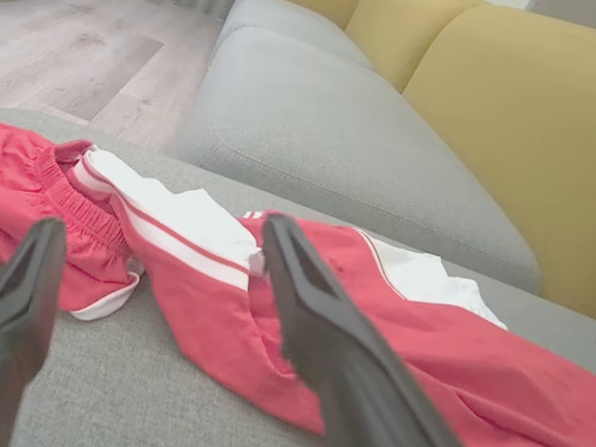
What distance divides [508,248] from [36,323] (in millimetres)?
826

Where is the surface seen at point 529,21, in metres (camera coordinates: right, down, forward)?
(0.538, -0.481, 1.301)

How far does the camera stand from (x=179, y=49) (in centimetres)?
229.0

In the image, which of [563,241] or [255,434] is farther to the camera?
[563,241]

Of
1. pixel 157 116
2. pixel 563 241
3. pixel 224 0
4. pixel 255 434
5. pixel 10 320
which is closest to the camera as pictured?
pixel 10 320

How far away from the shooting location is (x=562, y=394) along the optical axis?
381mm

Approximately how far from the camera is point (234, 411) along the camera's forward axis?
29.2 centimetres

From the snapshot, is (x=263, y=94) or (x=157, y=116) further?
(x=157, y=116)

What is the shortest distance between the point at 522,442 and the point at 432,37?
1571mm

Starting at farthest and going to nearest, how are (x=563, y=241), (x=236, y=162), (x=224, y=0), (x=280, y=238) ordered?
1. (x=224, y=0)
2. (x=563, y=241)
3. (x=236, y=162)
4. (x=280, y=238)

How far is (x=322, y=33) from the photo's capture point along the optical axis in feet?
6.446

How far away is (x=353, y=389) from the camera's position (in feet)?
0.251

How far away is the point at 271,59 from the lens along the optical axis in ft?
3.786

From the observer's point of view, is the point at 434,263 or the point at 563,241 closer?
the point at 434,263

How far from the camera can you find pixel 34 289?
81 mm

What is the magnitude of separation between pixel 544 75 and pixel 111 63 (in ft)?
4.519

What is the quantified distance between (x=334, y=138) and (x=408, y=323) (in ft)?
1.651

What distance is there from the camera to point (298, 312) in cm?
8.9

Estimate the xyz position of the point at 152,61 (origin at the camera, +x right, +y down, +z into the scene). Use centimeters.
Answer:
(-59.3, -67.8, 199.2)

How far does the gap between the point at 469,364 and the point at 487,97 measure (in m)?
1.015

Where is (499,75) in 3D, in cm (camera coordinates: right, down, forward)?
(43.9, -33.5, 123.8)

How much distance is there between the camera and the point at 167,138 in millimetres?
1403

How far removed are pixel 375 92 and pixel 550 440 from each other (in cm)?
102.5
